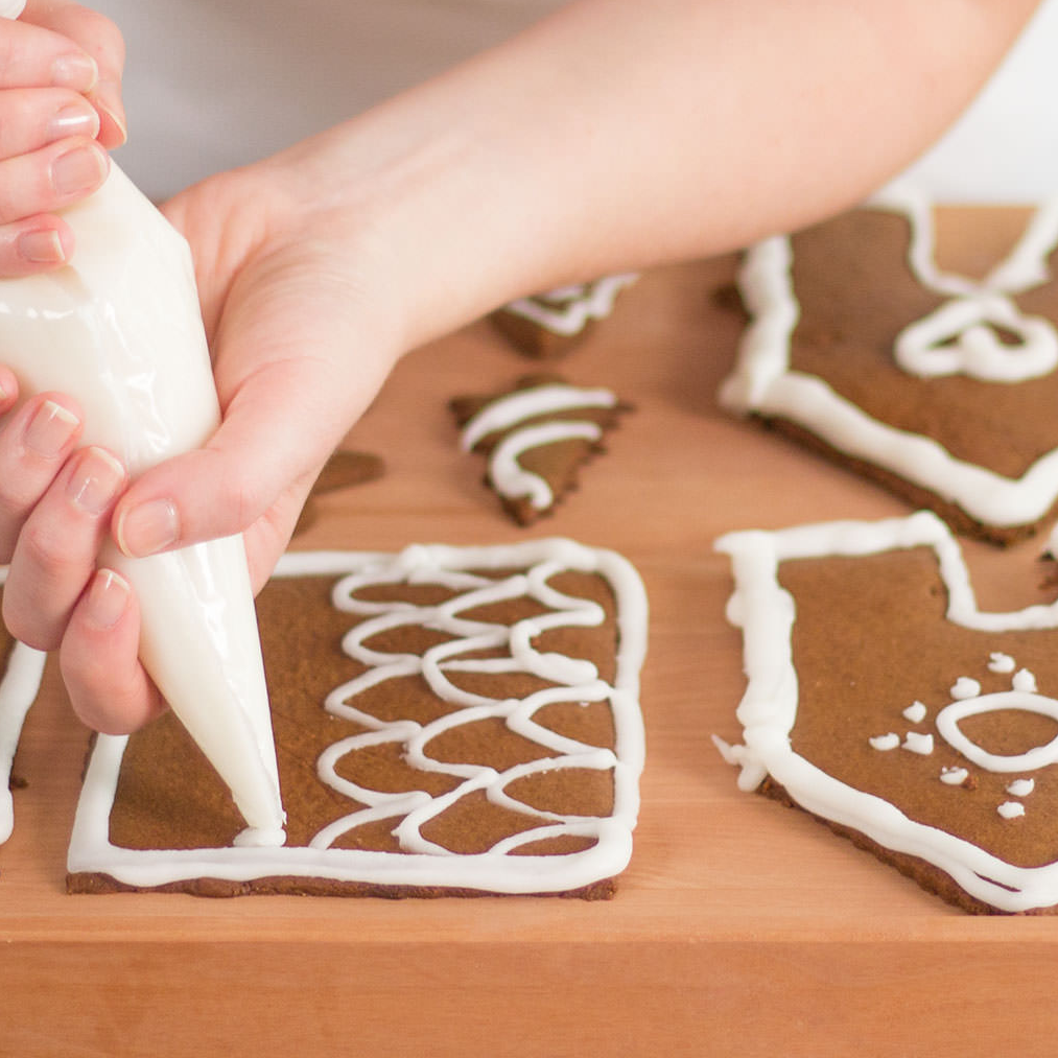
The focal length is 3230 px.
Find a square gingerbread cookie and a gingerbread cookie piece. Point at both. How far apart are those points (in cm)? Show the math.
Square gingerbread cookie: at (393, 708), depth: about 88.1 cm
Gingerbread cookie piece: at (1013, 697), depth: about 88.1 cm
Gap across the image: about 16.9 cm
Depth gap = 88.1 - 88.1 = 0.0 cm
Distance = sqrt(gap across the image^2 + depth gap^2) = sqrt(16.9^2 + 0.0^2) = 16.9 cm
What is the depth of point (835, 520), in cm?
96.8
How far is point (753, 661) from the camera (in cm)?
89.9
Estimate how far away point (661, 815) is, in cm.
85.5
